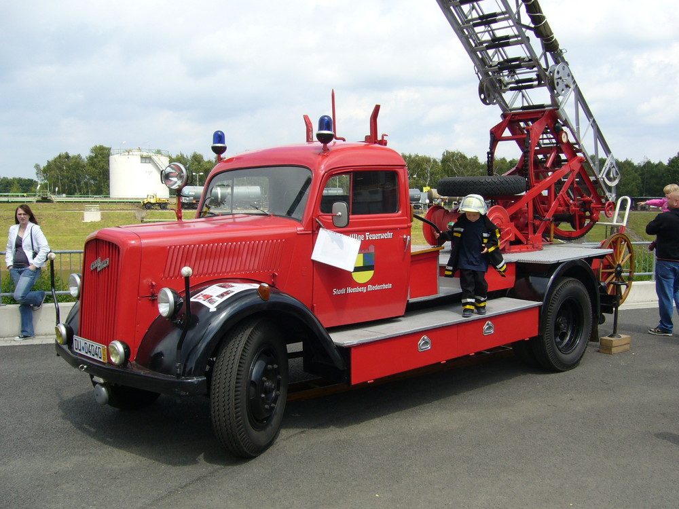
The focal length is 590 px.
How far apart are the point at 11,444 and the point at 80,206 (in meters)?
45.5

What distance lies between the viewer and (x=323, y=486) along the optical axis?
3791 millimetres

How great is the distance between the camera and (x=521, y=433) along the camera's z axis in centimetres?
473

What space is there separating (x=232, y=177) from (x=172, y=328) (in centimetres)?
192

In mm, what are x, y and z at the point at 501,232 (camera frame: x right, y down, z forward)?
(1891, -258, 6934)

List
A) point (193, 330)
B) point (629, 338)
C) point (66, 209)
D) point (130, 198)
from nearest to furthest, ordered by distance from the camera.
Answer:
1. point (193, 330)
2. point (629, 338)
3. point (66, 209)
4. point (130, 198)

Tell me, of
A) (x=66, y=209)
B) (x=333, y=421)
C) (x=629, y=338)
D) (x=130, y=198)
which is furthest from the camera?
(x=130, y=198)

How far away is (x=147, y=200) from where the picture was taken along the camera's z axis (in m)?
56.7

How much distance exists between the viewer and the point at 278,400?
14.6ft

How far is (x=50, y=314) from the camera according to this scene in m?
8.25

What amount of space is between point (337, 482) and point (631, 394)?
3410 mm

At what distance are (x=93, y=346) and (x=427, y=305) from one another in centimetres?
327

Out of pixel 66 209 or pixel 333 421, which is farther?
pixel 66 209

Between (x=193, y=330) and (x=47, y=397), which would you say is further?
(x=47, y=397)

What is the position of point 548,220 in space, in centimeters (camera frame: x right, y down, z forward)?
(279, -46, 791)

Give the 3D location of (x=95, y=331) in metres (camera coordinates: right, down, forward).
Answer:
(-1.79, 0.56, 4.35)

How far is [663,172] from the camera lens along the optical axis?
7756 centimetres

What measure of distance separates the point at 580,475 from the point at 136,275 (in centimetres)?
330

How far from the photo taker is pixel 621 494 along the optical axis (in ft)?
12.2

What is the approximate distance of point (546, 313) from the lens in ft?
20.9

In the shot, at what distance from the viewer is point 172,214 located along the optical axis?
3900cm

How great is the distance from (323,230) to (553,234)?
14.8ft

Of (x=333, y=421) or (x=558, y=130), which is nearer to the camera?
(x=333, y=421)
